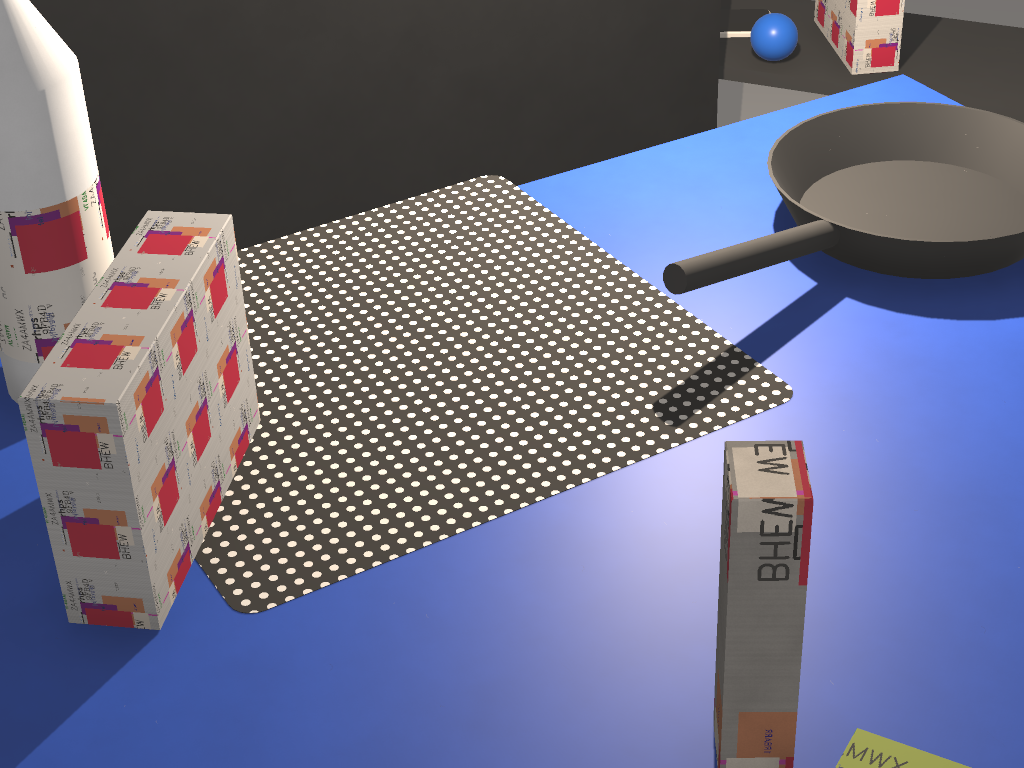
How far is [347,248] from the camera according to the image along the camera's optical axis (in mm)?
1378

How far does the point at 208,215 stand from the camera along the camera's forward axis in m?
1.09

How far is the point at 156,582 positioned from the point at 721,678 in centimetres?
33.4

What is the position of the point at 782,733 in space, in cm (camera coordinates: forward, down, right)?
(87.4, 17.4, 13.5)

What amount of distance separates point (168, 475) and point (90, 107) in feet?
2.17

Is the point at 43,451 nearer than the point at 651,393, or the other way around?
the point at 43,451

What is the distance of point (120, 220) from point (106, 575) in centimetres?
71.0

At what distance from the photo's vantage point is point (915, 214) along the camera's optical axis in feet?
4.54

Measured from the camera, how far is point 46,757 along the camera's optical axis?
0.93 meters

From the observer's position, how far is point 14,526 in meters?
1.10

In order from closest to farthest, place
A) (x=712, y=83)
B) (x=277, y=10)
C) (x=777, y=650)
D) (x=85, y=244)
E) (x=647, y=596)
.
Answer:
(x=777, y=650)
(x=647, y=596)
(x=85, y=244)
(x=277, y=10)
(x=712, y=83)

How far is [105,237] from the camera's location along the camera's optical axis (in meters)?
1.17

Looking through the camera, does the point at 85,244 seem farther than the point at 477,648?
Yes

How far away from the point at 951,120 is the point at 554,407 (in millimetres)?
489

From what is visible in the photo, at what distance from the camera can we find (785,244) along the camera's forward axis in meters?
1.26

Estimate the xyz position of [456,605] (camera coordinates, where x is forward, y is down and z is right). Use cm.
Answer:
(102.1, 12.9, -3.2)

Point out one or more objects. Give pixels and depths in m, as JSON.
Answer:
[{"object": "box", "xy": [143, 419], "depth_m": 0.963}]

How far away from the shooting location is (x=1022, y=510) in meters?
1.08
